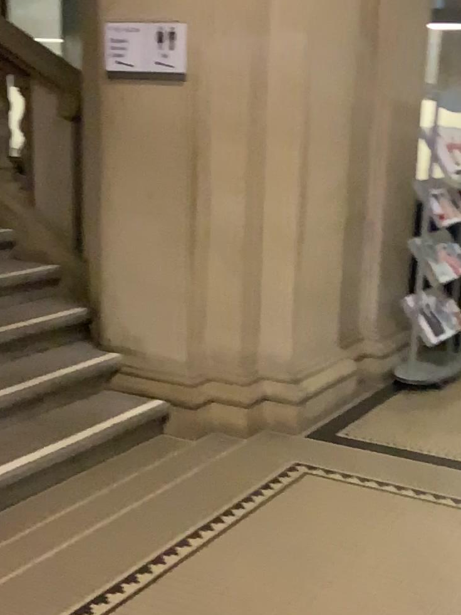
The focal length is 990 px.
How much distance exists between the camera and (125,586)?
3088 mm

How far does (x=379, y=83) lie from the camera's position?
16.0 ft

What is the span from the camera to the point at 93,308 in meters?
4.85

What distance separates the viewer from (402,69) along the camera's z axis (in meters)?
4.91

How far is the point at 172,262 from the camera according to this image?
456 cm

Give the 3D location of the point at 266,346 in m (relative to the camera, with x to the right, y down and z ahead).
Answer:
(0.17, 0.19, 4.67)

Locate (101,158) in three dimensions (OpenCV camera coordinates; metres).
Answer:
(-0.59, -0.68, 4.57)

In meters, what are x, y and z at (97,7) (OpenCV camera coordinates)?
(-0.59, -1.32, 4.42)

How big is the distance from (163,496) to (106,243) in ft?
4.42

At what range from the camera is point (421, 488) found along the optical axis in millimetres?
4030

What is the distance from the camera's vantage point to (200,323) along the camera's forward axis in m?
4.63

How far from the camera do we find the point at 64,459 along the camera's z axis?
157 inches

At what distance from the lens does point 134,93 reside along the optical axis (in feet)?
14.5

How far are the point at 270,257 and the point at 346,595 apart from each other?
74.4 inches
